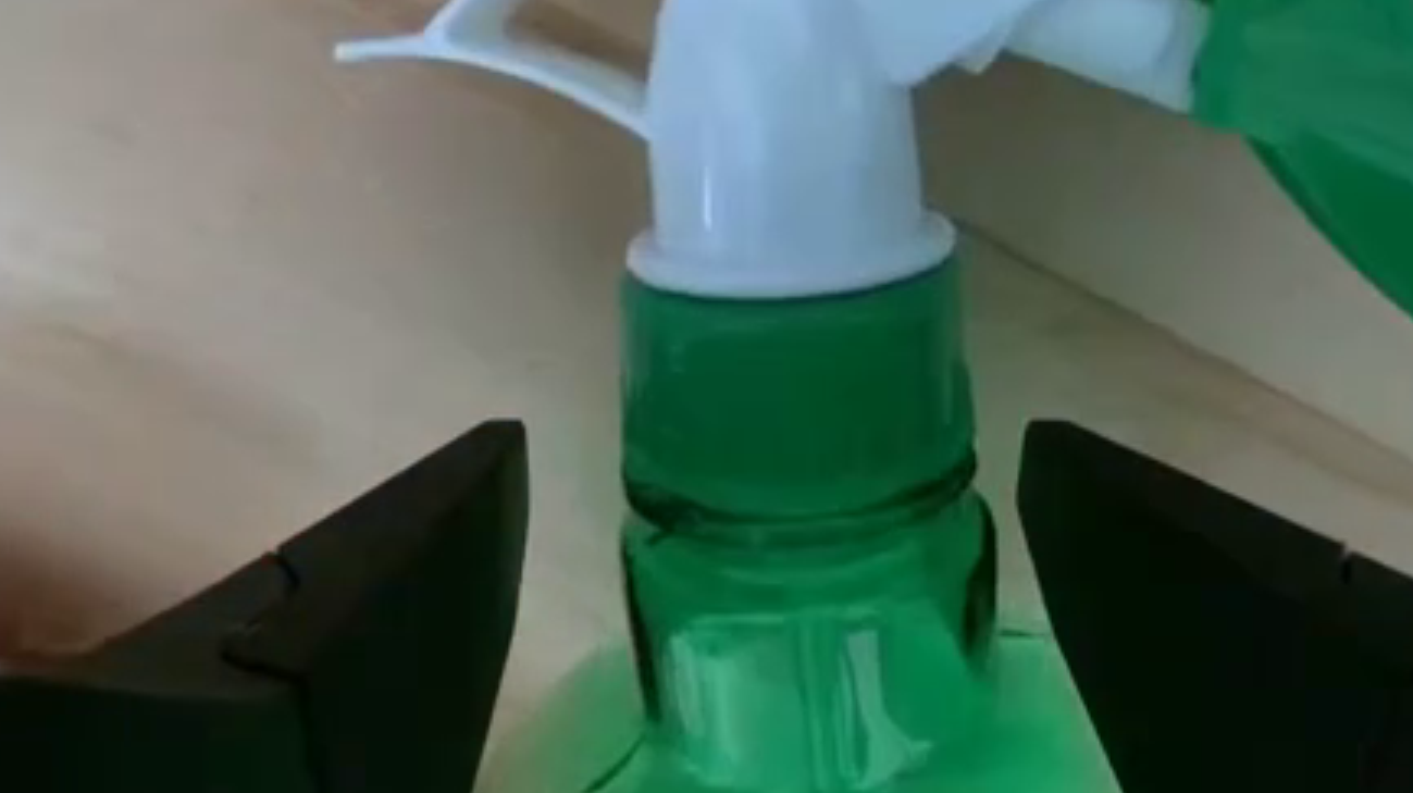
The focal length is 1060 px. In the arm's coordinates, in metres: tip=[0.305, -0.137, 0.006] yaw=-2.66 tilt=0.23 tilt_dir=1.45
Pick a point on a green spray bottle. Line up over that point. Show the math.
Green spray bottle: at (784, 481)
Spot straight below the gripper: (785, 478)
Error right in the image ≈ 0.001 m
Error up in the image ≈ 0.017 m
Image right, in the arm's axes = (cos(yaw), sin(yaw)) = (cos(-2.66), sin(-2.66)) = (-0.886, -0.463)
Image up, in the arm's axes = (-sin(yaw), cos(yaw)) = (0.463, -0.886)
Move = error right × image right + error up × image up = 0.001 × (-0.886, -0.463) + 0.017 × (0.463, -0.886) = (0.007, -0.016) m
Goal = tip + move = (0.305, -0.137) + (0.007, -0.016) = (0.312, -0.153) m
Distance to move = √(0.007² + (-0.016)²) = 0.017 m
Lined up before moving (within 0.02 m)? 0.017 < 0.02, so yes
